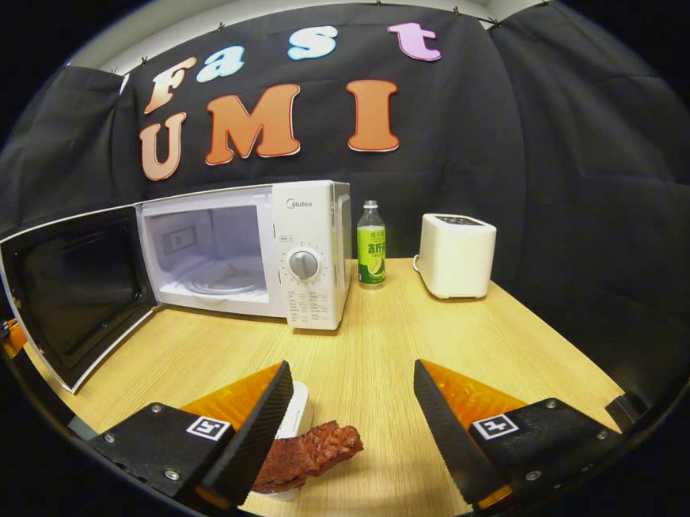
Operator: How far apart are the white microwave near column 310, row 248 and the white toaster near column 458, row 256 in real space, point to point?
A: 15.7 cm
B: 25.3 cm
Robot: B
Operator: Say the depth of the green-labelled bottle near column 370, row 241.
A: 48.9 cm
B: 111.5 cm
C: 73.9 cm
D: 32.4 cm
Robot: A
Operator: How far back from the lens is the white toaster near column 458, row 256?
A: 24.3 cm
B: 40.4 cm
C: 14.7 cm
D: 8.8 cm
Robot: B
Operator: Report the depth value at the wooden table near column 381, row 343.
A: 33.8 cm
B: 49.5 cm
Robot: A
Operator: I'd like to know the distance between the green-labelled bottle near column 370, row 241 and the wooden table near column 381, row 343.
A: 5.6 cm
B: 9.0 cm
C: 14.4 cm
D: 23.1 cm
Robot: D
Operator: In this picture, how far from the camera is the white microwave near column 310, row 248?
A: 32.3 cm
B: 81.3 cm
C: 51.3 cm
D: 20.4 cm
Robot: A
